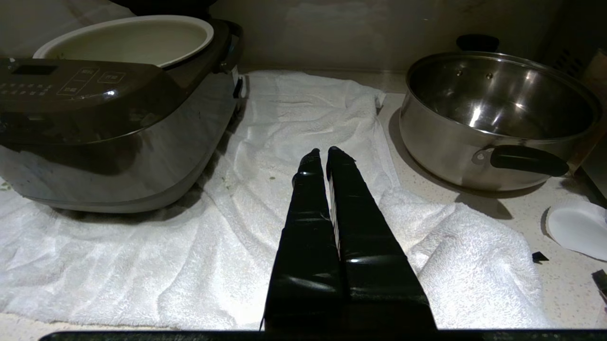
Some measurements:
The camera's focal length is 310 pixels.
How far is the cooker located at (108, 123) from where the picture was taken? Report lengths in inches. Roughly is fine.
11
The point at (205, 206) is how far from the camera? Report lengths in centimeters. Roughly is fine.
42
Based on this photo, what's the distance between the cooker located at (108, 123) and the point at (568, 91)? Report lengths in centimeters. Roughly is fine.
61
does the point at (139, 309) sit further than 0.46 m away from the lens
No.
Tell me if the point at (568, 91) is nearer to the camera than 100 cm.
Yes.
